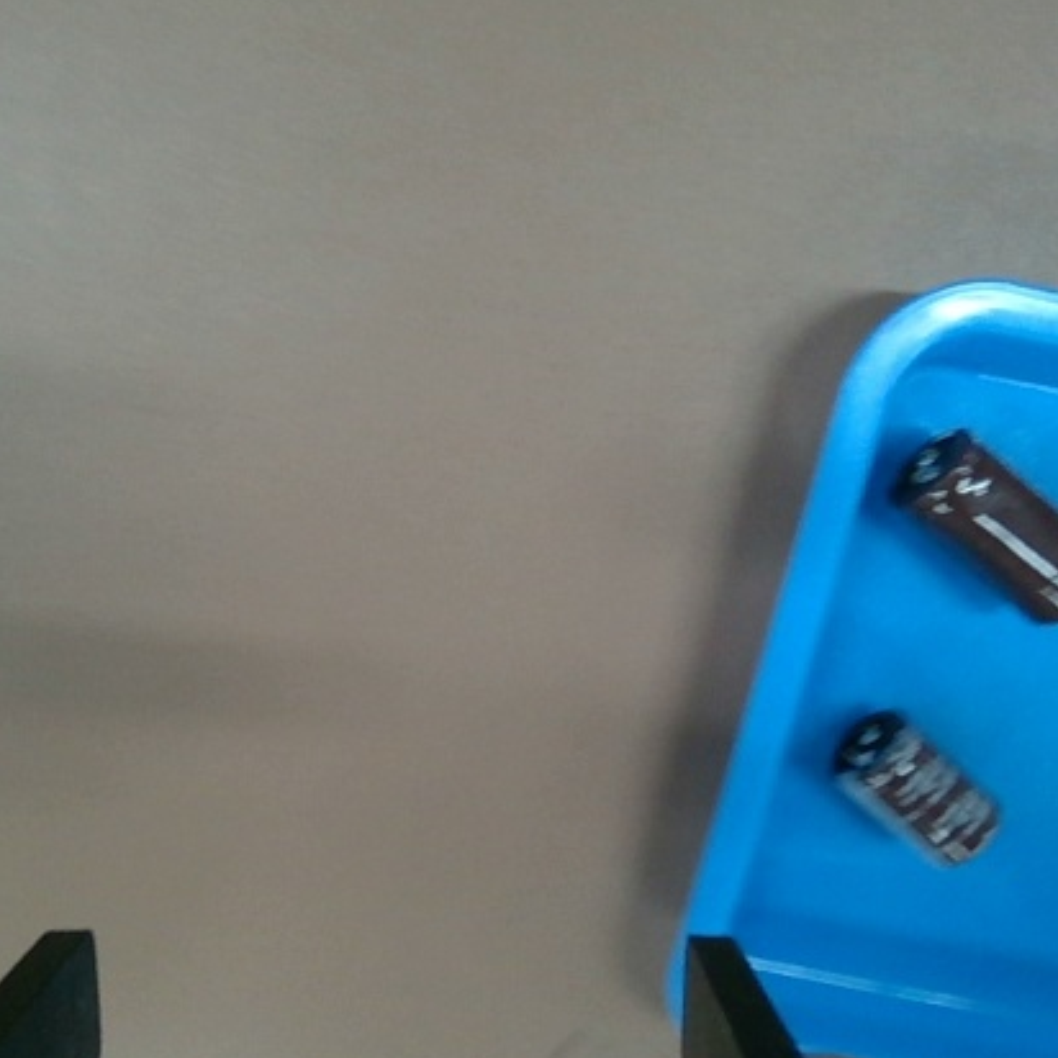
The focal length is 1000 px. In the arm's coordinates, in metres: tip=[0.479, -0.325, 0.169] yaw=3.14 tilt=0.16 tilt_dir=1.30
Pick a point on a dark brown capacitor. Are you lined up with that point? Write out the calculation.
Dark brown capacitor: at (953, 484)
Where the gripper would land: (443, 667)
Gap right in the picture ~ 0.150 m
Gap up in the picture ~ 0.063 m
Picture right, in the arm's axes = (cos(yaw), sin(yaw)) = (cos(3.14), sin(3.14)) = (-1.000, 0.002)
Picture up, in the arm's axes = (-sin(yaw), cos(yaw)) = (-0.002, -1.000)
Move = gap right * picture right + gap up * picture up = 0.150 * (-1.000, 0.002) + 0.063 * (-0.002, -1.000) = (-0.150, -0.063) m
New position = tip + move = (0.479, -0.325) + (-0.150, -0.063) = (0.329, -0.388) m
Distance to move = sqrt((-0.150)**2 + (-0.063)**2) = 0.163 m
Lined up (within 0.02 m)? 0.163 >= 0.02, so no
